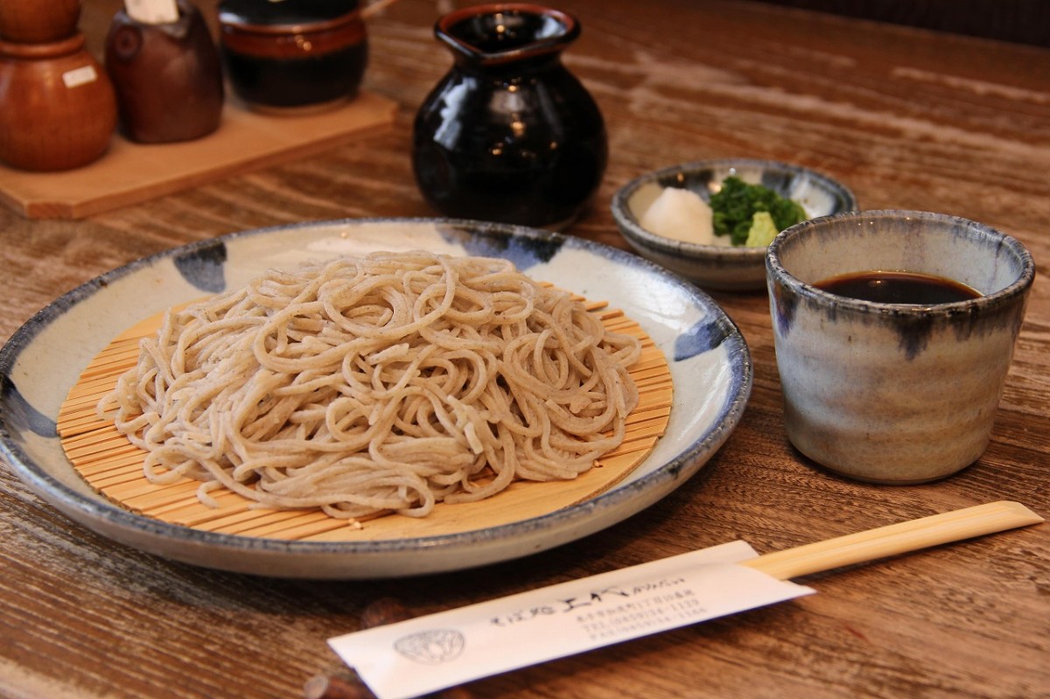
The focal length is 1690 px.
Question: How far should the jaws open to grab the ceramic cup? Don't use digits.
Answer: eight centimetres

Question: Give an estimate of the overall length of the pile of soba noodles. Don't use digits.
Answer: sixteen centimetres

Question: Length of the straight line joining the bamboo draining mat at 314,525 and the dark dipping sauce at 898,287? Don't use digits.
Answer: nineteen centimetres

